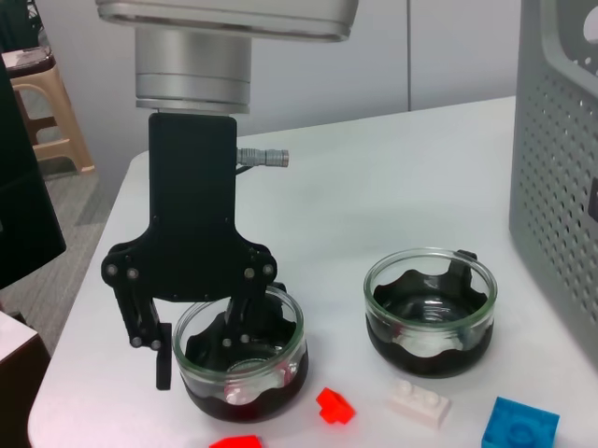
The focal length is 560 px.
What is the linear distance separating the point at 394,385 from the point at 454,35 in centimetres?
44.0

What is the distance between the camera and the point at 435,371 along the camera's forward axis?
32.2cm

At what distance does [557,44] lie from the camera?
0.967 feet

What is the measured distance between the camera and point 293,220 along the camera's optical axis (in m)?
0.490

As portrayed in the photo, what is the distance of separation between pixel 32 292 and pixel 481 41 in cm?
148.0

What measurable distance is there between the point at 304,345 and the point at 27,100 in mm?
2437

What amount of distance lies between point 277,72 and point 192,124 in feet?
1.349

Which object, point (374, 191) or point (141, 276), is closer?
point (141, 276)

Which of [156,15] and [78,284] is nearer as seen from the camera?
[156,15]

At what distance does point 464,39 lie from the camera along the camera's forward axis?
0.627m

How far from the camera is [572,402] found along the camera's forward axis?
30.6 centimetres

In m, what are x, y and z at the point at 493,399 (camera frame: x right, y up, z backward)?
(0.104, -0.095, -0.314)

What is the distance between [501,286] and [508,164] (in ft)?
0.563

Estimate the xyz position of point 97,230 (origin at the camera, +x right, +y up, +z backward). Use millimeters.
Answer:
(-686, -10, -1886)

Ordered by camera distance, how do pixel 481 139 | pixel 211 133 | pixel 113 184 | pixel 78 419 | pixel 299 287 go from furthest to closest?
1. pixel 113 184
2. pixel 481 139
3. pixel 299 287
4. pixel 78 419
5. pixel 211 133

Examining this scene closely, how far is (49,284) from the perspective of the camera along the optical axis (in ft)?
5.517

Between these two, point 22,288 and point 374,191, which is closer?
point 374,191

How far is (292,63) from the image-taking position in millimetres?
632

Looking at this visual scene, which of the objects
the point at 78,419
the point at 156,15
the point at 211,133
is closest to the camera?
the point at 156,15

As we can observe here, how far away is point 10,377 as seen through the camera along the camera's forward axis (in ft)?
2.301

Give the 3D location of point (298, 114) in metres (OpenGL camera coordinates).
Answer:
(-0.007, 0.133, -0.665)

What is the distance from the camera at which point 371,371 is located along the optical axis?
0.341 metres

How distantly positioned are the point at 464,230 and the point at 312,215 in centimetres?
12.9
